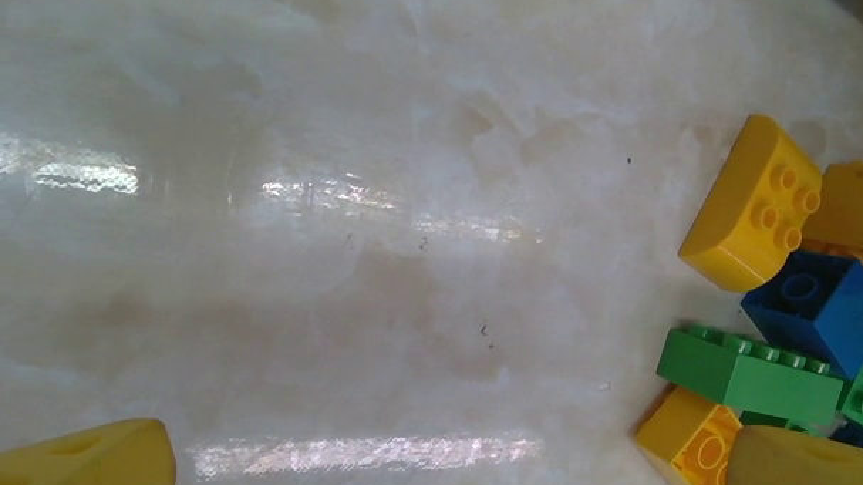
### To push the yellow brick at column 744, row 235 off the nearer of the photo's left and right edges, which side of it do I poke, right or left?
left

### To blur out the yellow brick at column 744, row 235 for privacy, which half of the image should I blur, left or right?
right

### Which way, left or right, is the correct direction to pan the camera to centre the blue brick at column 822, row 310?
right

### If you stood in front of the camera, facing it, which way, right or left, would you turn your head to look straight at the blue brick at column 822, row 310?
left

